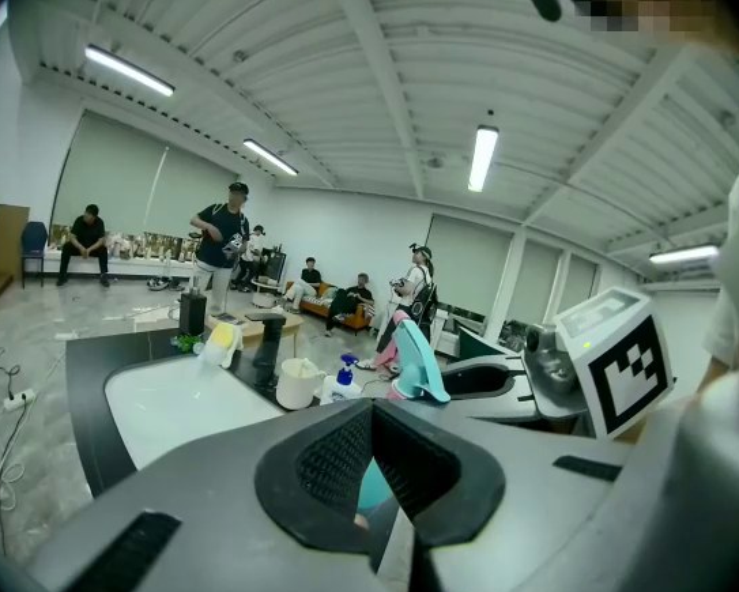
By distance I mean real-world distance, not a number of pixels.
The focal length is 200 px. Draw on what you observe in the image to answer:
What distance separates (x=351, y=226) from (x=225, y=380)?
3.924 m

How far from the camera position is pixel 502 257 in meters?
3.347

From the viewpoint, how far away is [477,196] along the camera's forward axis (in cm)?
312.9

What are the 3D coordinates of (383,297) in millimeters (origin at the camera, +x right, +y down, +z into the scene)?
(254, 25, 3807)

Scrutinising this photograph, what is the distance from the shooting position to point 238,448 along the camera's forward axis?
0.167 ft

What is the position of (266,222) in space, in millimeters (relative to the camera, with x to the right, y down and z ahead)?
(-2545, -1832, 4606)

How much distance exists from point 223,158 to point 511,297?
6.188 metres

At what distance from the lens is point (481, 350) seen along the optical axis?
2704 mm

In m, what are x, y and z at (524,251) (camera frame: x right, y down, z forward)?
(2.840, -0.839, 3.219)

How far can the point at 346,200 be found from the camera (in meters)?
4.056

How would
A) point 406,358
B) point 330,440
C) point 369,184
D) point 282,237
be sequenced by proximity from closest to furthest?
point 330,440 → point 406,358 → point 369,184 → point 282,237

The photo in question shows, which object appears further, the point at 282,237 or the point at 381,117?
the point at 282,237

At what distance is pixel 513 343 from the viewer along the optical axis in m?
3.350

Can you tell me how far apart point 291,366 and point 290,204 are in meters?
4.926

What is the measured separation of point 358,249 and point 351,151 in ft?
5.760

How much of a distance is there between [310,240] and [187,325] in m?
4.018

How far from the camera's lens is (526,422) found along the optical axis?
0.096m

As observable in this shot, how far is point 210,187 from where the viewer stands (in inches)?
131.31

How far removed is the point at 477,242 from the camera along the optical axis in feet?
11.391

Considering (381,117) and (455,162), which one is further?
(455,162)

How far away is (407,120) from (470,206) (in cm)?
199.7

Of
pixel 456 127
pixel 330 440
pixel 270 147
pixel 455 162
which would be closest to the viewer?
pixel 330 440

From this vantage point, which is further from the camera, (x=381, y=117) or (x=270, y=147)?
(x=270, y=147)
